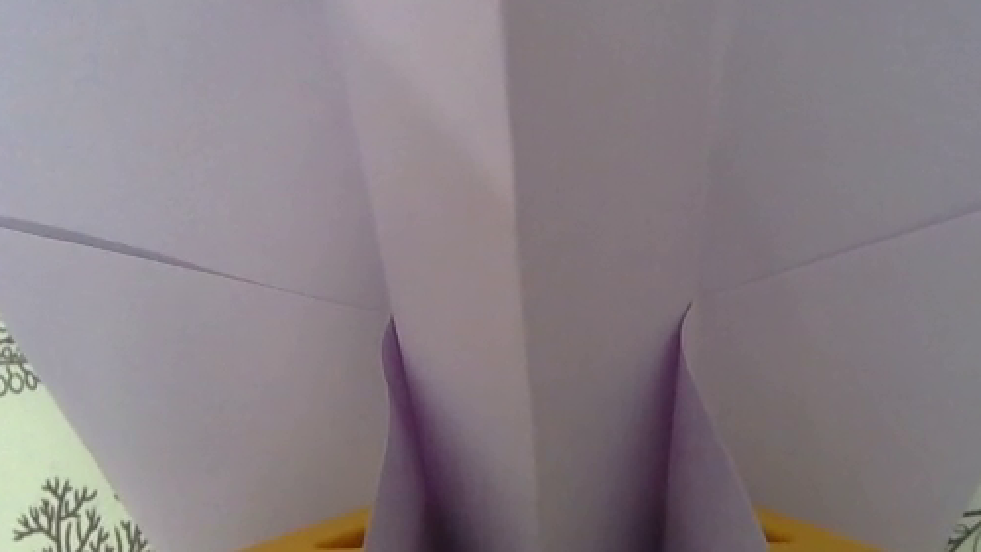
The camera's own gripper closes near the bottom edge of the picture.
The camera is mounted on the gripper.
- the paper plane at (566,119) less than 30 millimetres from the end effector fingertips
Answer yes or no.
- No.
